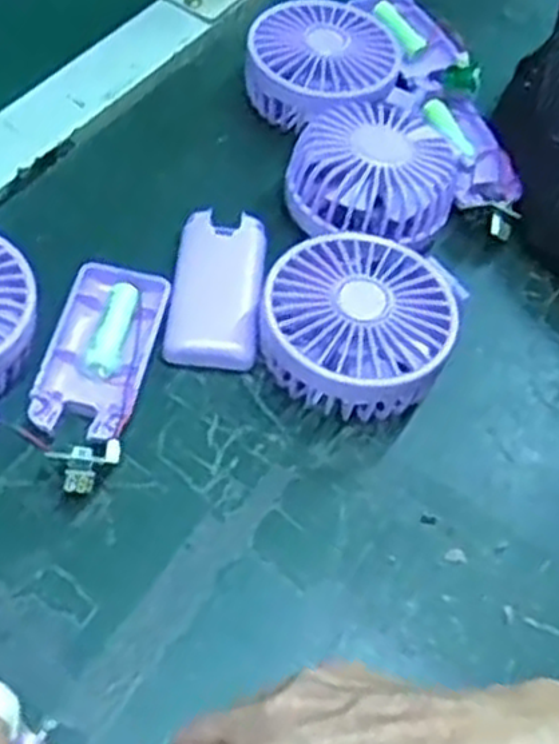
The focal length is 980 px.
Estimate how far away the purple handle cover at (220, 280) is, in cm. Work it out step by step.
Edge pixels: (211, 211), (193, 367)
Physical size: about 7.7 cm
Apparent size = sqrt((211 - 193)^2 + (367 - 211)^2) = 157 px
Depth = focal length * physical size / apparent size = 980 * 7.7 / 157 = 48.1 cm
